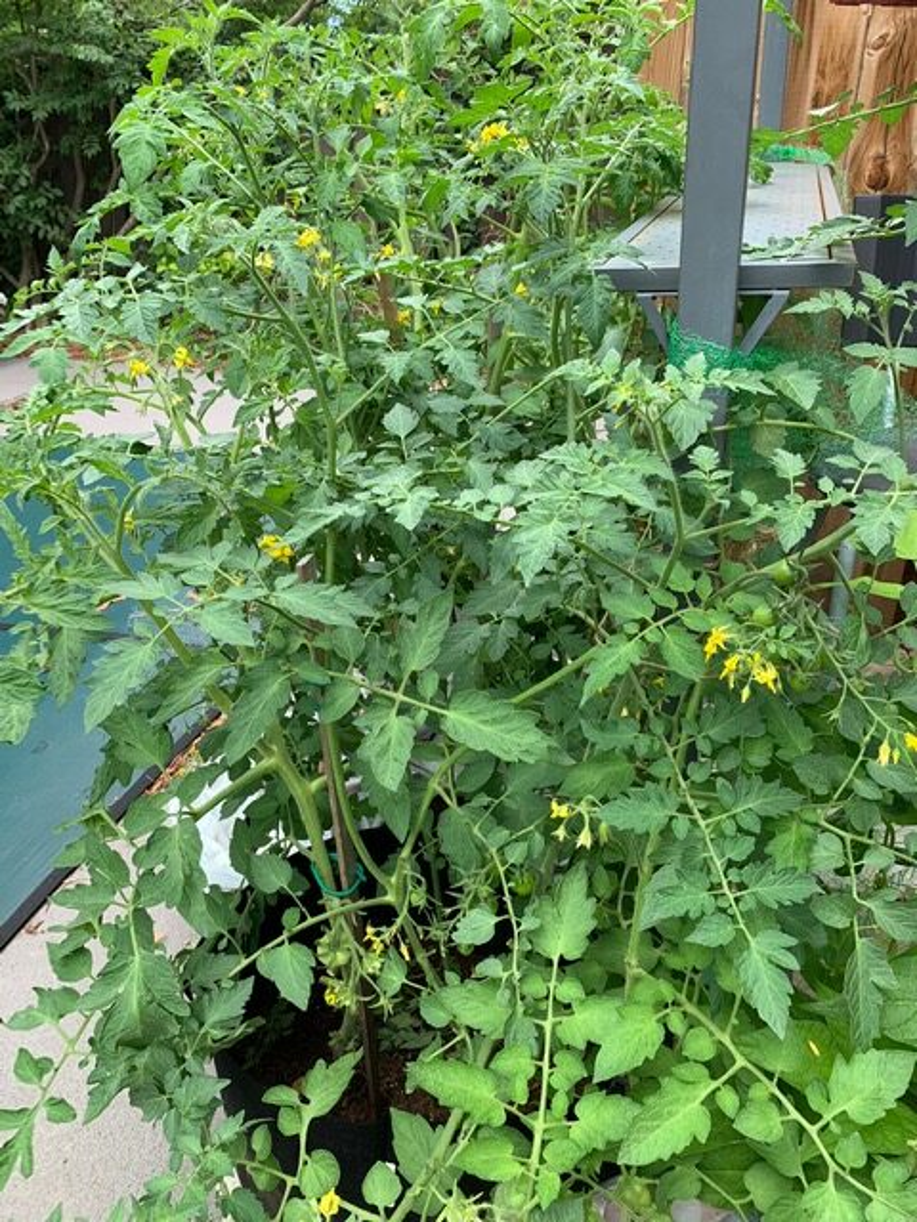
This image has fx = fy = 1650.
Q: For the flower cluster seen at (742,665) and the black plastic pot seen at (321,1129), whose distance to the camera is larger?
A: the black plastic pot
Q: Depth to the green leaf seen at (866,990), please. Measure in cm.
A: 110.0 centimetres
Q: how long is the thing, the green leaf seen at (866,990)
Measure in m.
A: 0.072 metres
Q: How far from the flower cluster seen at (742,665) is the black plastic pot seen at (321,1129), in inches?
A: 21.5 inches
